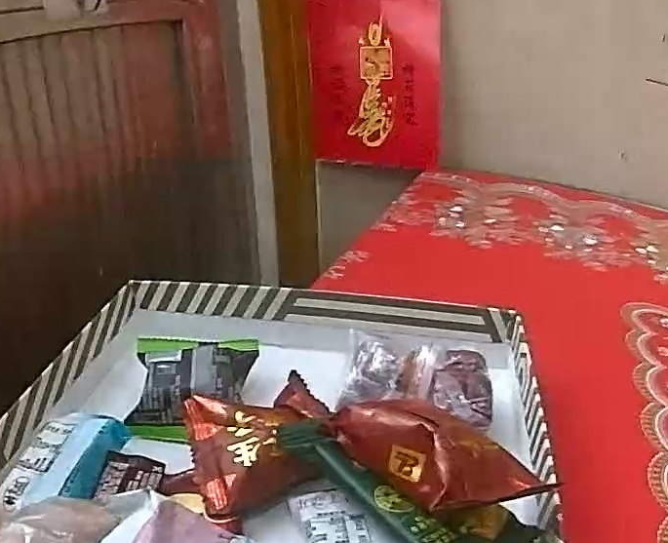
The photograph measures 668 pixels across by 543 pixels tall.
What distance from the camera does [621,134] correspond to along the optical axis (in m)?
0.685

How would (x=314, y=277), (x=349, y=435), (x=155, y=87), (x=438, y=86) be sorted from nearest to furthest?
(x=349, y=435) < (x=155, y=87) < (x=438, y=86) < (x=314, y=277)

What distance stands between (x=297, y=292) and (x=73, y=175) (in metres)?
0.247

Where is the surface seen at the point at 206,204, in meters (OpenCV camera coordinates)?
(-0.144, -0.080, 0.680)

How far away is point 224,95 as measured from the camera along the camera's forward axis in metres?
0.686

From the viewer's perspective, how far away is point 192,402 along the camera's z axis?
9.31 inches

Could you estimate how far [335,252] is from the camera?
0.874 metres

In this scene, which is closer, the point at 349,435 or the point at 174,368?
the point at 349,435

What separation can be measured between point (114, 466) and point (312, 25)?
672mm

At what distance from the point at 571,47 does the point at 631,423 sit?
1.759 feet

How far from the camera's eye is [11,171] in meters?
0.389

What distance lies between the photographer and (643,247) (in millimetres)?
544

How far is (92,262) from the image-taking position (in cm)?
49.2

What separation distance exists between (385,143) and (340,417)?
0.601 m

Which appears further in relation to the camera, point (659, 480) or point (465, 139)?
point (465, 139)

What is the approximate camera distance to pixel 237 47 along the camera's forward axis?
68.6cm

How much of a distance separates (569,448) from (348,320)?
13.7cm

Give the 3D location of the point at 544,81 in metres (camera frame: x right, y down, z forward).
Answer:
(0.269, -0.245, 0.695)

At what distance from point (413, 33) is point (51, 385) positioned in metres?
0.623

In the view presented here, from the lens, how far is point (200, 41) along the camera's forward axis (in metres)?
0.619

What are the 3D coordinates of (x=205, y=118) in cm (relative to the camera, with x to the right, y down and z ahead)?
(-13.6, -17.5, 64.9)

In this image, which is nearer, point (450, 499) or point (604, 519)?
point (450, 499)

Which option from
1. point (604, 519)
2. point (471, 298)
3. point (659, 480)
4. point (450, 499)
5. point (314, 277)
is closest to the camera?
point (450, 499)
